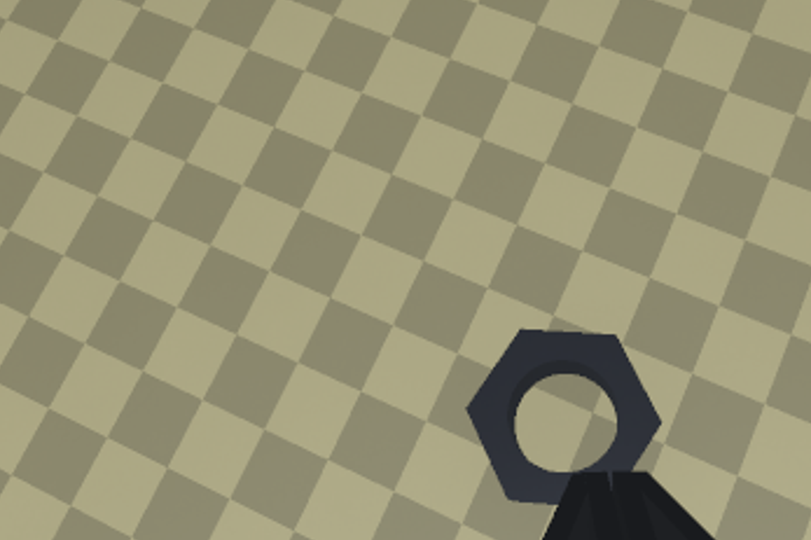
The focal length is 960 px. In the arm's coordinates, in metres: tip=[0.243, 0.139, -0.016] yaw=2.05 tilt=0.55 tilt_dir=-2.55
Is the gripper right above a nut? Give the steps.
Nut: pixel (538, 365)
Spot straight below the gripper: (607, 525)
Error right in the picture: about -0.009 m
Error up in the picture: about 0.024 m
Picture right, in the arm's axes = (cos(yaw), sin(yaw)) = (cos(2.05), sin(2.05)) = (-0.461, 0.887)
Picture up, in the arm's axes = (-sin(yaw), cos(yaw)) = (-0.887, -0.461)
Move = error right * picture right + error up * picture up = -0.009 * (-0.461, 0.887) + 0.024 * (-0.887, -0.461) = (-0.017, -0.019) m
Goal = tip + move = (0.243, 0.139) + (-0.017, -0.019) = (0.226, 0.120) m
Length of the move = sqrt((-0.017)^2 + (-0.019)^2) = 0.025 m
Lined up (within 0.02 m)? 0.025 >= 0.02, so no
